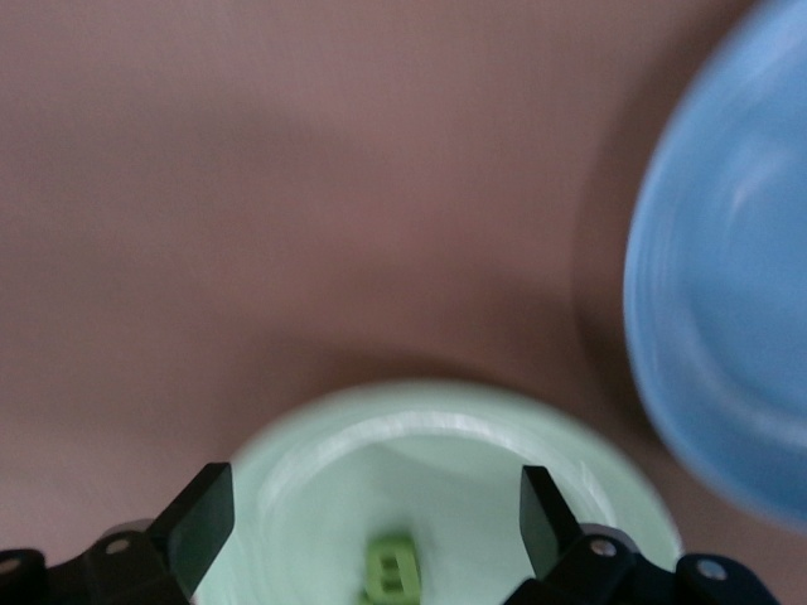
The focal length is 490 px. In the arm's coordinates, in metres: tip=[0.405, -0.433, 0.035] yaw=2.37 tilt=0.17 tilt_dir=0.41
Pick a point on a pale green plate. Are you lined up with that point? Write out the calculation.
Pale green plate: at (317, 441)
Where the gripper would land: (387, 438)
Error right in the picture ≈ -0.027 m
Error up in the picture ≈ 0.003 m
Picture right, in the arm's axes = (cos(yaw), sin(yaw)) = (cos(2.37), sin(2.37)) = (-0.717, 0.697)
Picture up, in the arm's axes = (-sin(yaw), cos(yaw)) = (-0.697, -0.717)
Move = error right × picture right + error up × picture up = -0.027 × (-0.717, 0.697) + 0.003 × (-0.697, -0.717) = (0.017, -0.021) m
Goal = tip + move = (0.405, -0.433) + (0.017, -0.021) = (0.422, -0.454) m
Distance to move = √(0.017² + (-0.021)²) = 0.027 m
Lined up (within 0.02 m)? 0.027 ≥ 0.02, so no
